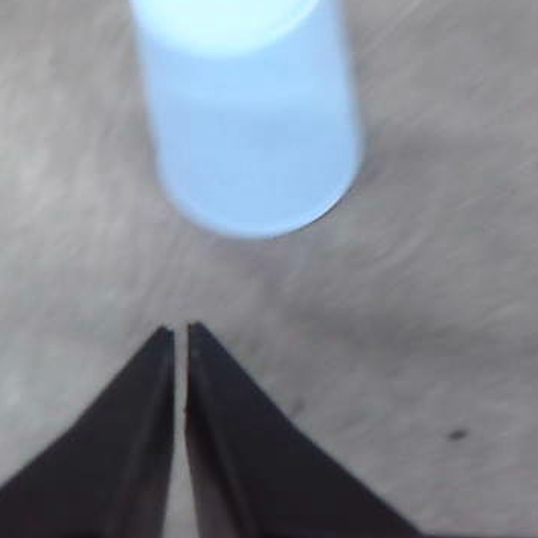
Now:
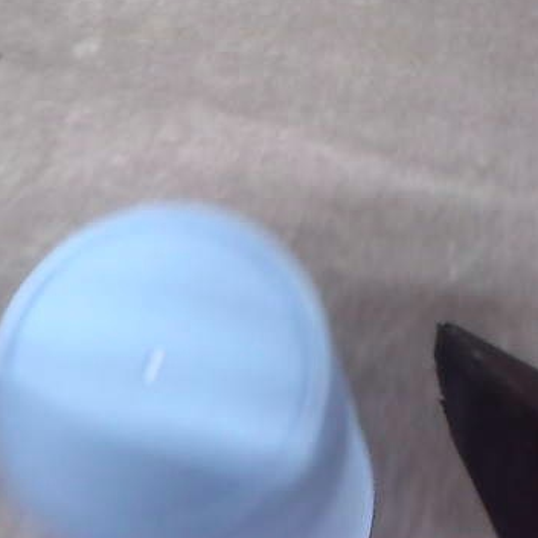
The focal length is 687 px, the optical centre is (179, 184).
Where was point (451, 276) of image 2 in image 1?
[405, 8]
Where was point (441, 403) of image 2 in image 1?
on the gripper
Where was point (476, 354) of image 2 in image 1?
on the gripper
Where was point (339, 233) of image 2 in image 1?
out of view
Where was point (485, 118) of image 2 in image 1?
out of view
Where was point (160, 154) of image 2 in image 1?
out of view
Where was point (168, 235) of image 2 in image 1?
out of view
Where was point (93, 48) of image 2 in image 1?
out of view
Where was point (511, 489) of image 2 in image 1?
on the gripper
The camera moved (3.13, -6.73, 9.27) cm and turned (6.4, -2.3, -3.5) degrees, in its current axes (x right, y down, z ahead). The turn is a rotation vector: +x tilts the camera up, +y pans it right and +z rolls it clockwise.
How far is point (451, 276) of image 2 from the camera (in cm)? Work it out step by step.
Same point in image 1: (405, 8)
Lens distortion: small
With the camera's turn undone = (405, 8) rotated by (-6.4, 2.3, 3.5) degrees = (439, 101)
Disparity in y = 101 − 276 = -175 px
Pixels from centre = 101 − 184 = -83 px
Depth = (focal length × move down − pixels from centre × move ahead) ÷ disparity = (687 × (-6.73) − (-83) × 9.27) ÷ (-175) = (-4623.51 − (-769.41)) ÷ (-175) = -3854.1 ÷ (-175) = 22.0 cm
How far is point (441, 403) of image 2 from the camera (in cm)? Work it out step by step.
Same point in image 1: it moves with the camera, so can't triangulate
Estimated depth ≈ 10.9 cm
